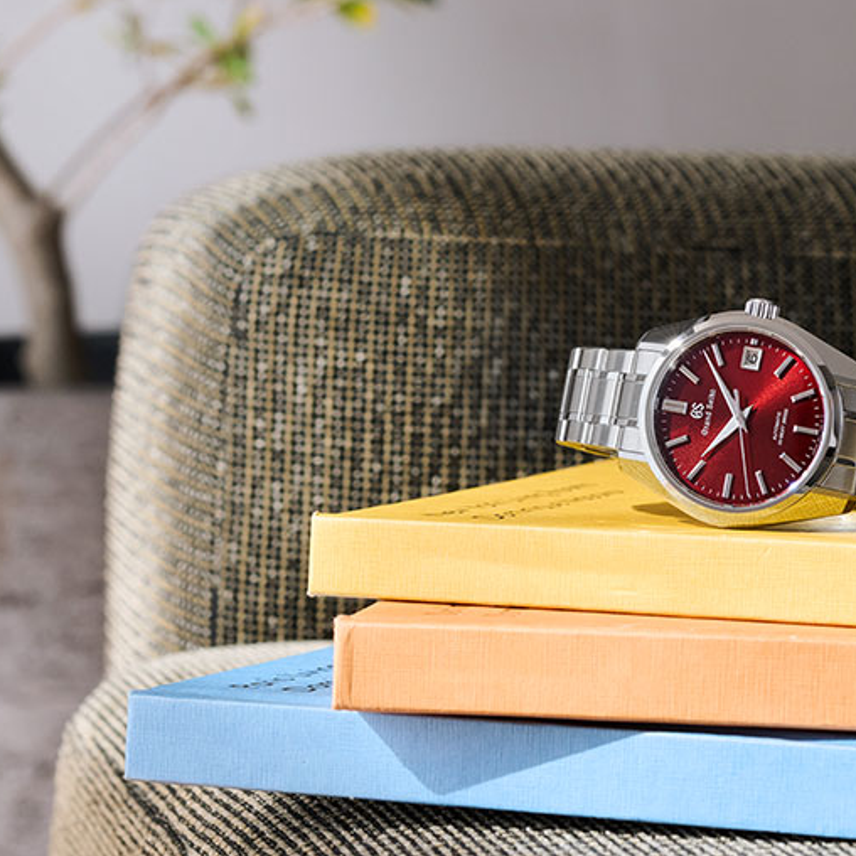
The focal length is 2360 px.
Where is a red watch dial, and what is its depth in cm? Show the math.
Position in the image: (738, 418)
Edges: (713, 502), (764, 334)
Size in pixels = √((764 - 713)² + (502 - 334)²) = 176 px
Actual size ≈ 3.1 cm
Distance = focal length × actual size / size in pixels = 2360 × 3.1 / 176 = 41.6 cm
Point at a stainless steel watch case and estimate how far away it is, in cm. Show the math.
Position in the image: (833, 415)
Edges: (649, 331), (848, 511)
Size in pixels = √((848 - 649)² + (511 - 331)²) = 268 px
Actual size ≈ 4.8 cm
Distance = focal length × actual size / size in pixels = 2360 × 4.8 / 268 = 42.3 cm
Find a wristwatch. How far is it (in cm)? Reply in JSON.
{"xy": [764, 423], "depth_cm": 42.0}
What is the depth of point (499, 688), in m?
0.37
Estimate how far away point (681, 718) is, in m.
0.36
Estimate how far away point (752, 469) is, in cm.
41.4
